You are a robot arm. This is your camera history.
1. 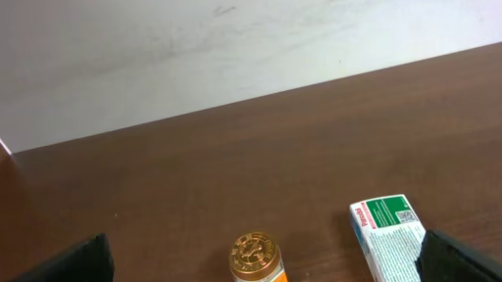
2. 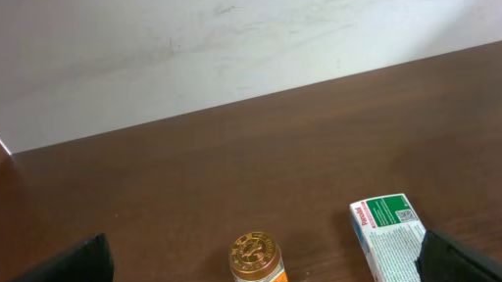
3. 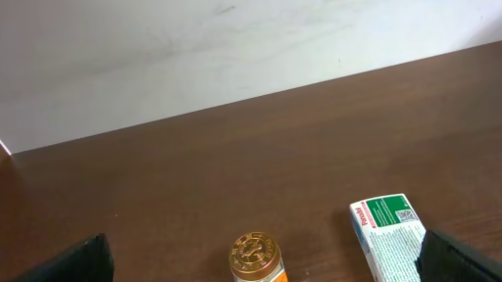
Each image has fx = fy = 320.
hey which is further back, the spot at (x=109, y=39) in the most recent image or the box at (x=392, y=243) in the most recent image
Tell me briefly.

The spot at (x=109, y=39) in the most recent image is more distant.

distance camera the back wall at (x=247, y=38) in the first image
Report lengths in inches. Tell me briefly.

22.9 inches, roughly.

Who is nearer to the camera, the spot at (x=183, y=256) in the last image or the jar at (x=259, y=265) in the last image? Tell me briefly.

The closer one is the jar at (x=259, y=265) in the last image.

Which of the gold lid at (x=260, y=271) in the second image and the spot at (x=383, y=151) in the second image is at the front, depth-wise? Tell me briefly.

The gold lid at (x=260, y=271) in the second image, by the look of it.

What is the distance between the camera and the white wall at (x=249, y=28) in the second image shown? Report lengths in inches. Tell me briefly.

It's about 22.5 inches away.

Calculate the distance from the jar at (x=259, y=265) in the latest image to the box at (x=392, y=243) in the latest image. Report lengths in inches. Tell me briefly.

About 4.2 inches, straight-line.

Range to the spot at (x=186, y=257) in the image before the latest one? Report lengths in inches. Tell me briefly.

The spot at (x=186, y=257) in the image before the latest one sits about 13.0 inches away.

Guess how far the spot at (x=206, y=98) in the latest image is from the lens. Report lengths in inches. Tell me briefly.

25.3 inches, roughly.

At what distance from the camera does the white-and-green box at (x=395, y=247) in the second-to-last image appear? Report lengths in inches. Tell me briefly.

It's about 9.5 inches away.

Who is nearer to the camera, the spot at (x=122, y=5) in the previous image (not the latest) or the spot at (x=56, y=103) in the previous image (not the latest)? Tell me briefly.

The nearer one is the spot at (x=122, y=5) in the previous image (not the latest).

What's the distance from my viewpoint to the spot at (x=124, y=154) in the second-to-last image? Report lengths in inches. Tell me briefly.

I'd say 22.4 inches.

